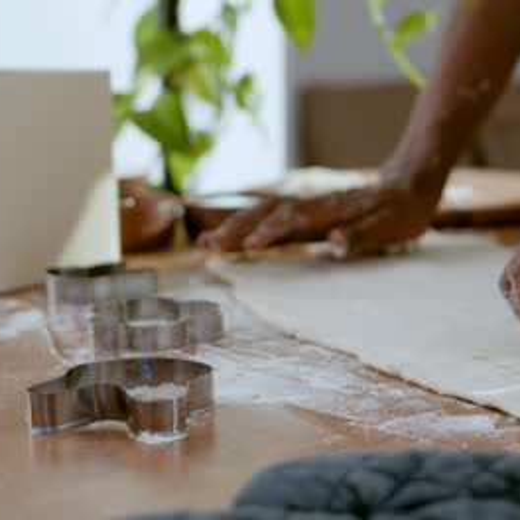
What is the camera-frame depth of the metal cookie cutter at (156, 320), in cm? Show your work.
Edge pixels: (90, 324), (223, 324)
Physical span across the line of sight: about 8.6 cm
Span in the image = 223 - 90 = 133 px
Focal length: about 2120 px
Distance = focal length * physical span / span in the image = 2120 * 8.6 / 133 = 137.1 cm
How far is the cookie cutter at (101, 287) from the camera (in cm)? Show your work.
Edge pixels: (45, 287), (158, 279)
Physical span across the line of sight: about 7.9 cm
Span in the image = sqrt((158 - 45)^2 + (287 - 279)^2) = 113 px
Distance = focal length * physical span / span in the image = 2120 * 7.9 / 113 = 148.2 cm
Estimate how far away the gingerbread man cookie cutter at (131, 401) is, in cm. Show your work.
Edge pixels: (27, 399), (214, 399)
Physical span across the line of sight: about 10.7 cm
Span in the image = 214 - 27 = 187 px
Distance = focal length * physical span / span in the image = 2120 * 10.7 / 187 = 121.3 cm
